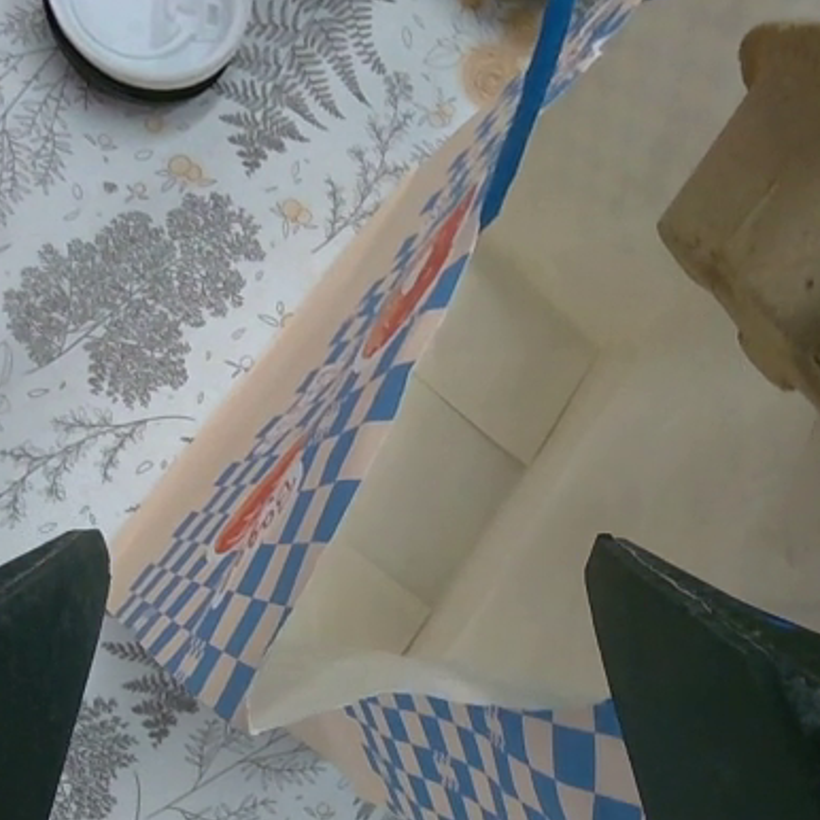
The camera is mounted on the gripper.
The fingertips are 10.5 inches off the table.
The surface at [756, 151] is 11.2 inches above the table.
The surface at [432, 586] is 0.0 inches above the table.
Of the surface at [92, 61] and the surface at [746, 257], the surface at [746, 257] is higher.
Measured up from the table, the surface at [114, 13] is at 1.2 inches.
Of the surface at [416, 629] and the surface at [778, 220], the surface at [778, 220] is higher.
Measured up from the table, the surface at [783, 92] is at 11.5 inches.
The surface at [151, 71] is 1.3 inches above the table.
